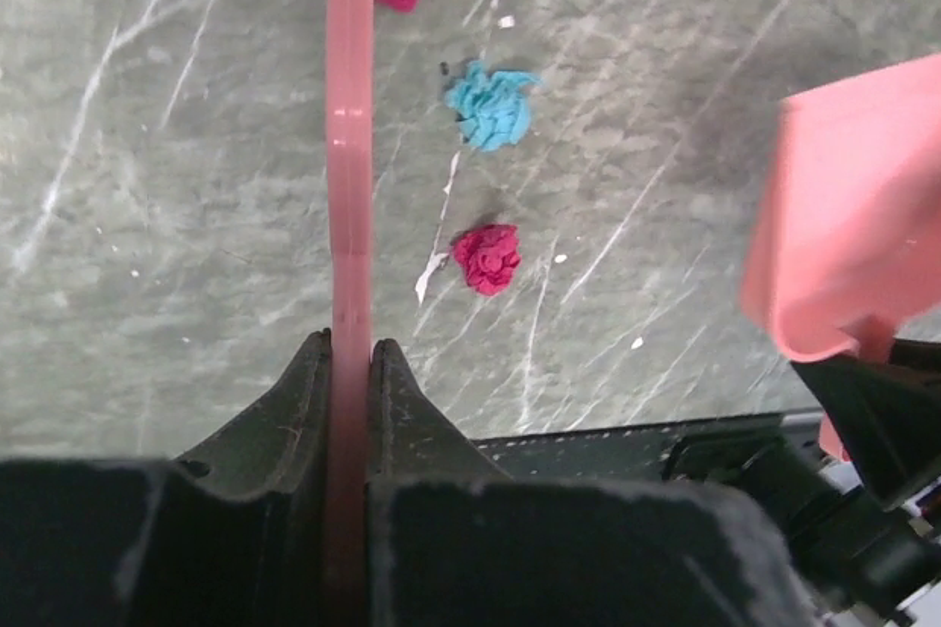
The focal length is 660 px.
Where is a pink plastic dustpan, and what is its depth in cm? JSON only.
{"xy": [900, 144], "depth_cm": 29.6}
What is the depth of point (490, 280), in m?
0.365
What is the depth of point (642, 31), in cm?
33.6
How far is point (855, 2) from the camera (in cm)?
37.6
